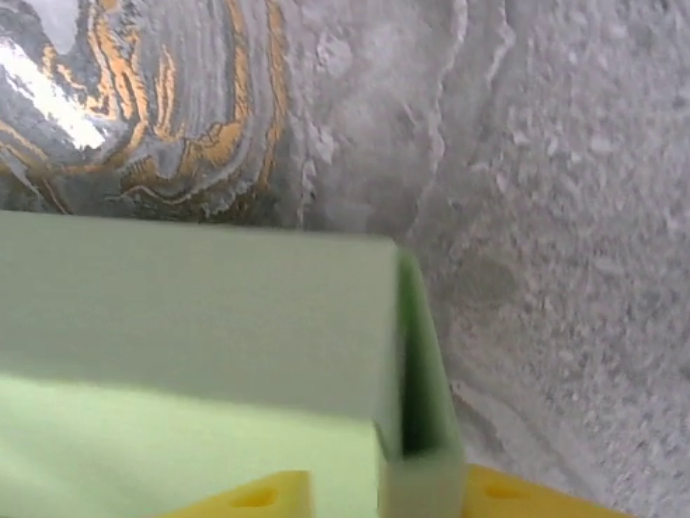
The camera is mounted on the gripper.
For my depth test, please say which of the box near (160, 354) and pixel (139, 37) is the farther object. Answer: Pixel (139, 37), it's more distant.
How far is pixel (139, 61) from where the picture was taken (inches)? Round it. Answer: 4 in, roughly.
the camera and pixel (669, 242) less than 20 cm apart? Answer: yes
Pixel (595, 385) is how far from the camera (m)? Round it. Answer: Roughly 0.11 m from the viewpoint.
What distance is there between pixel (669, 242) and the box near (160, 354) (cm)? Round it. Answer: It's about 9 cm.
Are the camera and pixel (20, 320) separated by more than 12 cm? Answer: no
